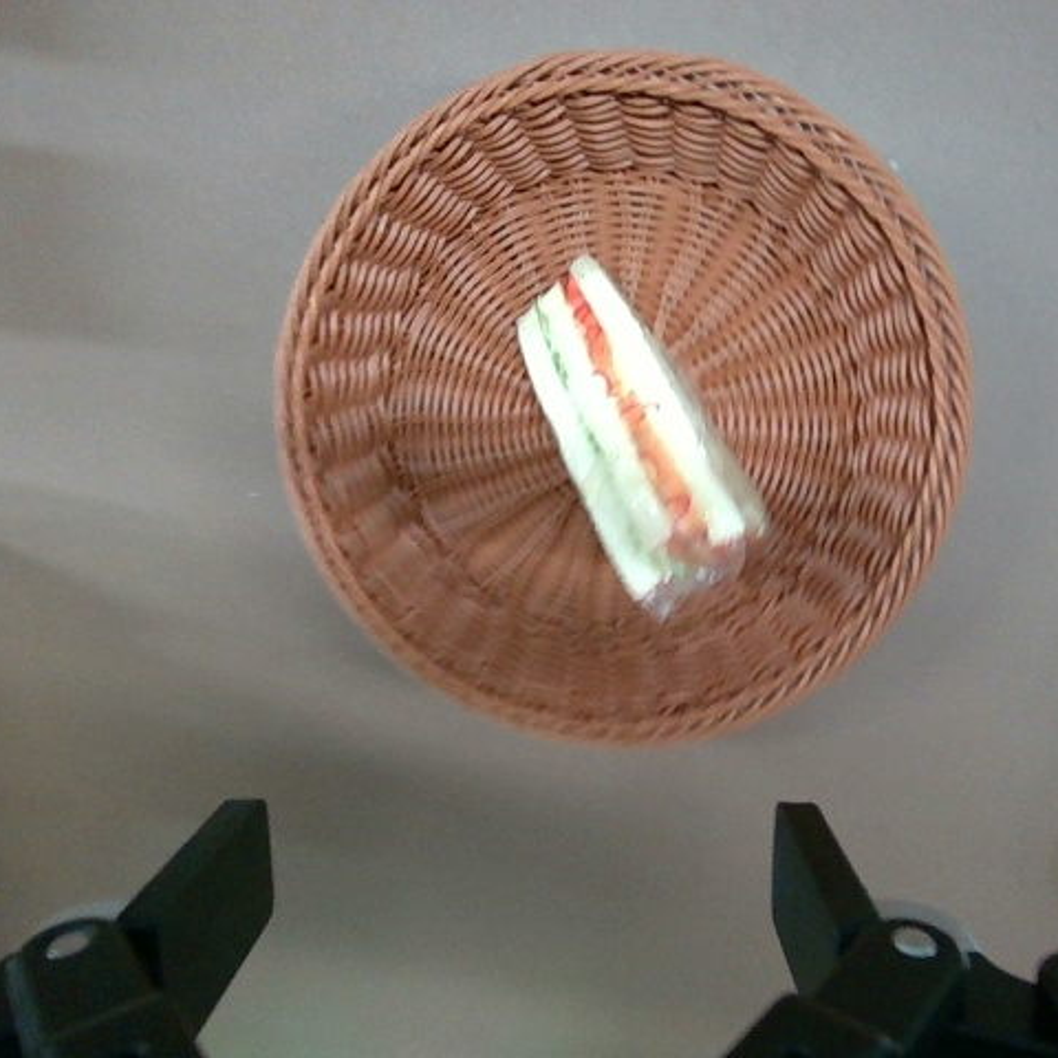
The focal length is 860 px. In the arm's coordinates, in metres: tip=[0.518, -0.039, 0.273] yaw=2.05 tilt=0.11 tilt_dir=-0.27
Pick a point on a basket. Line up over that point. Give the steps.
Basket: at (378, 331)
Going straight down, the gripper lands at: (605, 513)
Error right in the picture ≈ -0.101 m
Error up in the picture ≈ 0.090 m
Picture right, in the arm's axes = (cos(yaw), sin(yaw)) = (cos(2.05), sin(2.05)) = (-0.461, 0.887)
Picture up, in the arm's axes = (-sin(yaw), cos(yaw)) = (-0.887, -0.461)
Move = error right × picture right + error up × picture up = -0.101 × (-0.461, 0.887) + 0.090 × (-0.887, -0.461) = (-0.033, -0.131) m
New position = tip + move = (0.518, -0.039) + (-0.033, -0.131) = (0.485, -0.170) m
Distance to move = √((-0.033)² + (-0.131)²) = 0.135 m
Lined up before the move (within 0.02 m)? 0.135 ≥ 0.02, so no
